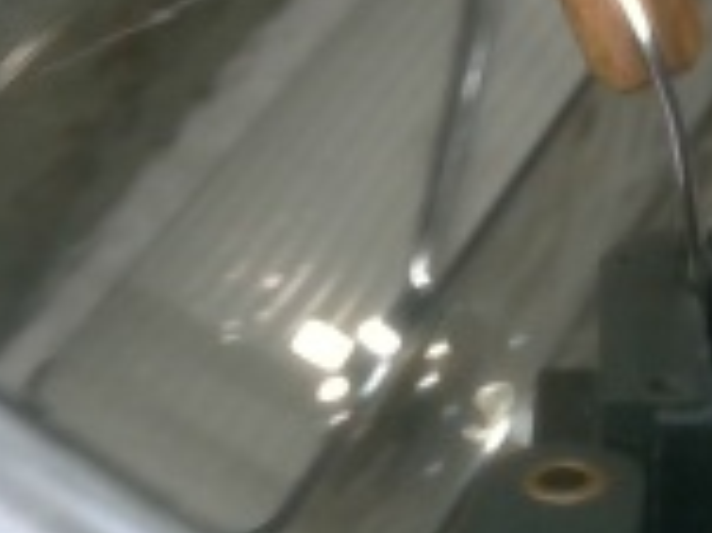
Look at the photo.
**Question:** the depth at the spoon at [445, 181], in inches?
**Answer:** 12.4 in from the camera.

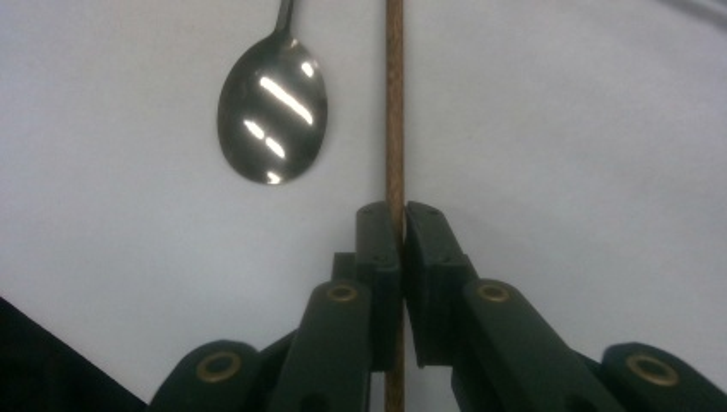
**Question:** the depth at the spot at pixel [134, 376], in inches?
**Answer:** 4.2 in from the camera.

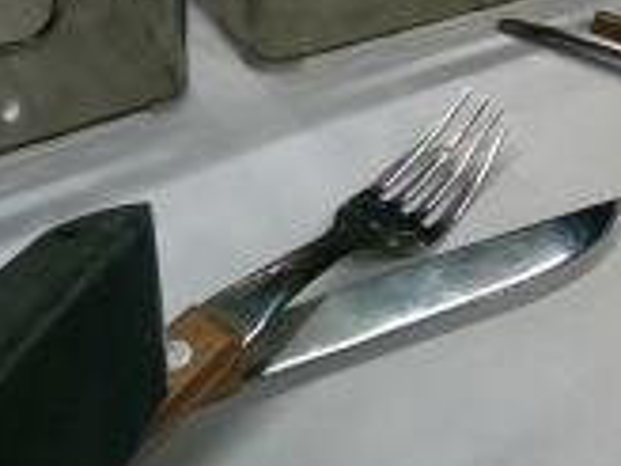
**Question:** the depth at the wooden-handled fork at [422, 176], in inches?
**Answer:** 8.4 in from the camera.

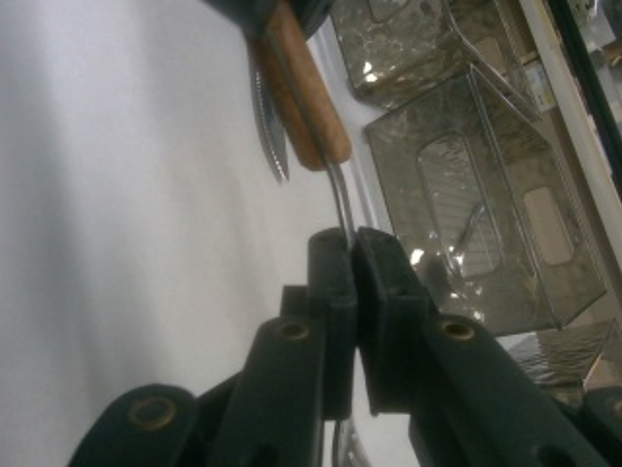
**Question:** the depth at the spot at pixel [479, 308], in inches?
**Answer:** 9.0 in from the camera.

